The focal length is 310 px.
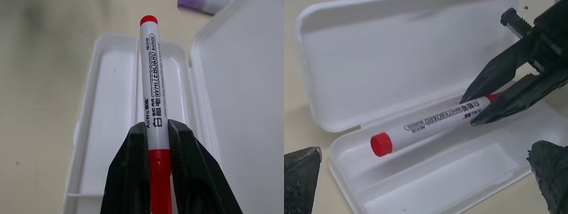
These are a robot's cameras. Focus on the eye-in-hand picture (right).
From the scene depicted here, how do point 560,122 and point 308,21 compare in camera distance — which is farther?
point 560,122

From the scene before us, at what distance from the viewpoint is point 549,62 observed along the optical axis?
24.4cm

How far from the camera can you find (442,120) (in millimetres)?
242

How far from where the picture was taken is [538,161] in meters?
0.098

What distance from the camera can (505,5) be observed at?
0.289 meters

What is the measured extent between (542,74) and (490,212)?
109mm

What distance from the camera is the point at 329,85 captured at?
0.753 feet

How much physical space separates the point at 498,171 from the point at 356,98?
0.422 feet

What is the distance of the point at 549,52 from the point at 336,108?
0.167 metres

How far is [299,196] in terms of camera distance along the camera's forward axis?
7.9 cm

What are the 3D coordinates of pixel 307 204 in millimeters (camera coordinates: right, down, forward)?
(-34, 28, 85)

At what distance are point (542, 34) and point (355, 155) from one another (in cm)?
16.9

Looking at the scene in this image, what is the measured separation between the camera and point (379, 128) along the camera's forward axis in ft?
0.852

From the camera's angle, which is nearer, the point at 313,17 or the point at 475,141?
the point at 313,17

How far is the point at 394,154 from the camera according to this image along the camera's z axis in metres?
0.251

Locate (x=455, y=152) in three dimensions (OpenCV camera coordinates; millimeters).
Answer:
(25, 38, 262)

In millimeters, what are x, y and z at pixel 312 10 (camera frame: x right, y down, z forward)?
(-71, -60, 196)

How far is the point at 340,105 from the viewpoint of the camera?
241mm

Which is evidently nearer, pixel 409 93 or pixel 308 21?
pixel 308 21

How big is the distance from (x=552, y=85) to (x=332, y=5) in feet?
0.541

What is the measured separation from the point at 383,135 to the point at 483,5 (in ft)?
0.471
